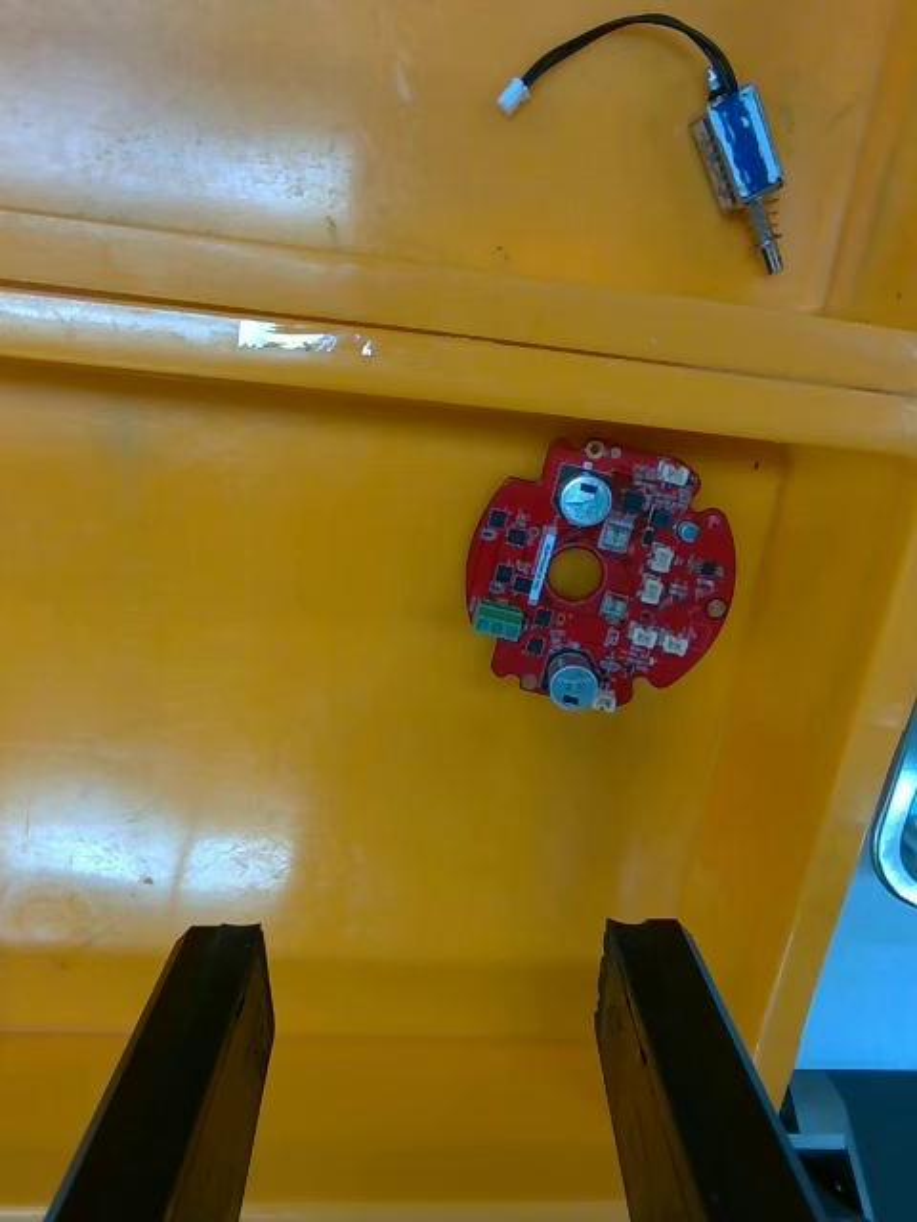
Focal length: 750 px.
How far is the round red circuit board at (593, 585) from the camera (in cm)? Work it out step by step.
True span: about 9.0 cm
Edges: (541, 691), (659, 455)
Apparent span = sqrt((659 - 541)^2 + (691 - 455)^2) = 264 px
Depth = focal length * true span / apparent span = 750 * 9.0 / 264 = 25.6 cm
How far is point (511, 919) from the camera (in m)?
0.309
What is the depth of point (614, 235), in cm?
23.4
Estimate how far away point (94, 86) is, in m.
0.210
